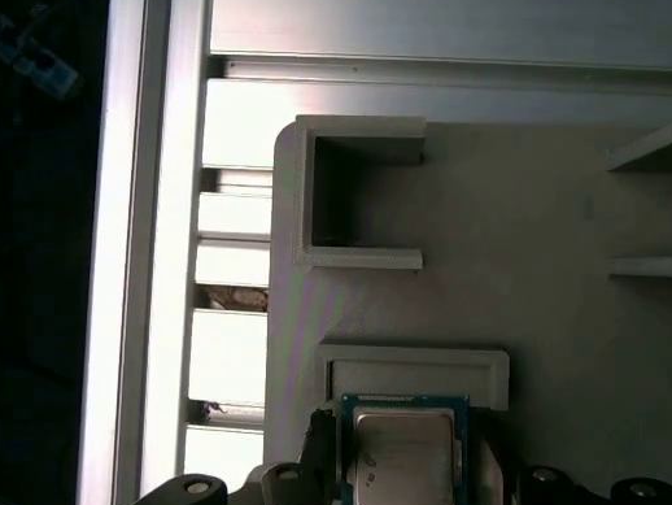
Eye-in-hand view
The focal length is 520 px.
<question>Quick one: point column 35, row 157 or point column 258, row 33, which is farther out from the camera? Use a full sentence.</question>
<answer>From the camera's viewpoint, the farther of point column 258, row 33 and point column 35, row 157 is point column 35, row 157.</answer>
<question>Verify: point column 614, row 169 has smaller depth from the camera than point column 78, row 201.</question>
<answer>Yes</answer>
<question>How far back from the lens is point column 260, row 342? Use a full sentence.</question>
<answer>The range from the camera to point column 260, row 342 is 177 mm.</answer>
